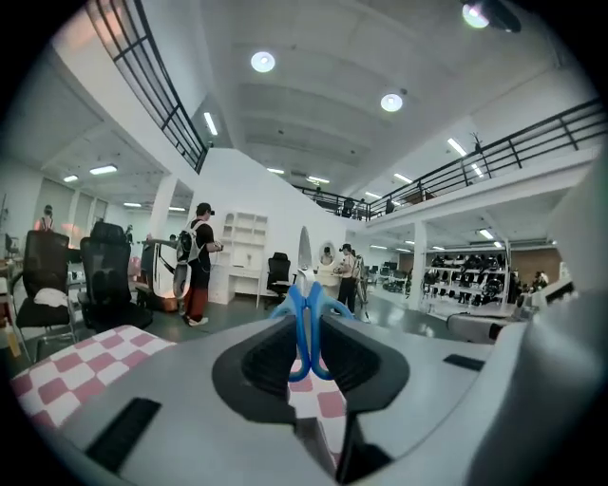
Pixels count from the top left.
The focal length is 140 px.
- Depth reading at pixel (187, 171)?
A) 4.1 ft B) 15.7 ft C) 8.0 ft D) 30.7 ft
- C)
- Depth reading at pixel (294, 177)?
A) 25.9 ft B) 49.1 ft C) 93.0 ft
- A)
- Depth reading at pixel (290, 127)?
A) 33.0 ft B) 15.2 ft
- B)
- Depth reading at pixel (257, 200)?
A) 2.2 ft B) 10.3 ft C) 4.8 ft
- B)
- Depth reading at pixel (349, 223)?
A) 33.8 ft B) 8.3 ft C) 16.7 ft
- C)
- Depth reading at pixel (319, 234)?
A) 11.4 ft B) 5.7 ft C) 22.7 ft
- A)
